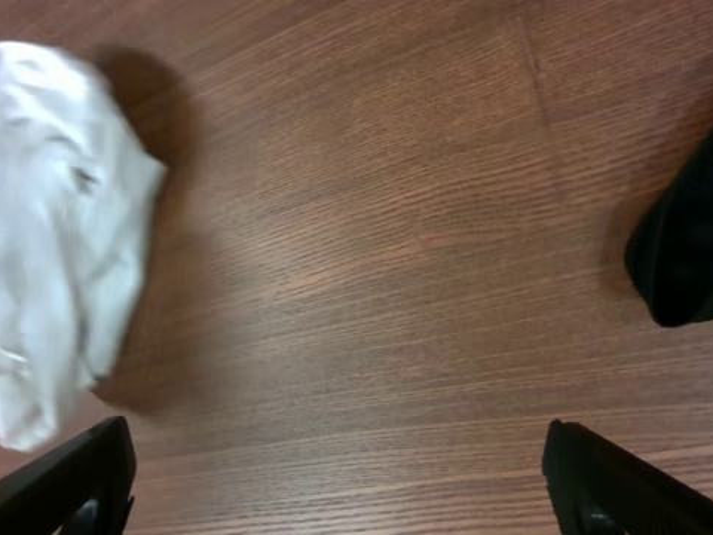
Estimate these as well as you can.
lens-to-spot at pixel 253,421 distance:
30 cm.
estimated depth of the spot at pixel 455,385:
26 cm.
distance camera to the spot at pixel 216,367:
31 cm.
